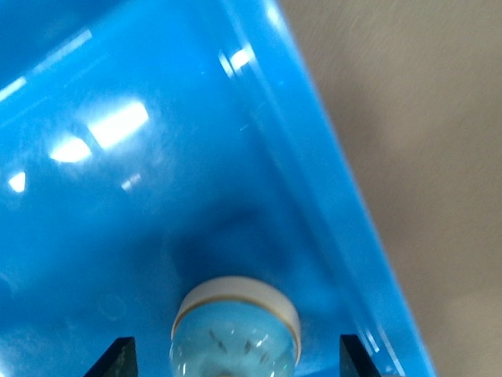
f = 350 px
The lateral correction needed for the tray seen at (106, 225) is to the left.
From the wrist cam's viewpoint, getting the tool on the tray means going up.
The side-to-side move that centers the gripper on the blue bell is 0.1 cm to the left.
The approach-axis offset between the TCP and the tray is 0.5 cm.
